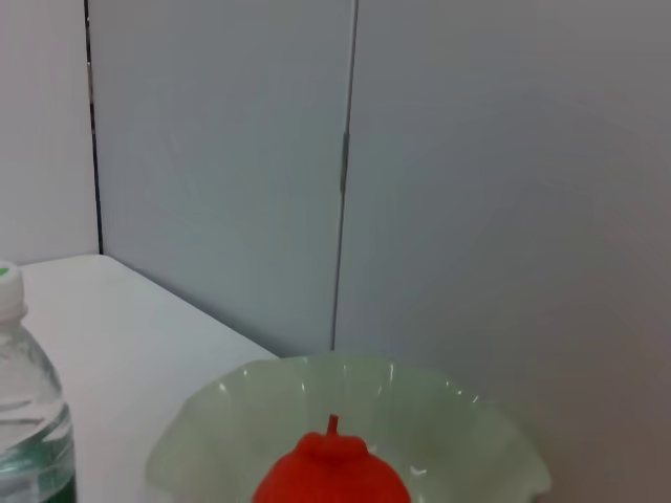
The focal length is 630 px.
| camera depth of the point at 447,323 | 44 cm |
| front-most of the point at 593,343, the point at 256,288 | the point at 593,343 |
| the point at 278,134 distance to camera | 53 cm |
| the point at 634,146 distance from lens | 34 cm |
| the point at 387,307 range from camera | 48 cm |
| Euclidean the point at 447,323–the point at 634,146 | 17 cm |
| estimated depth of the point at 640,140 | 33 cm |
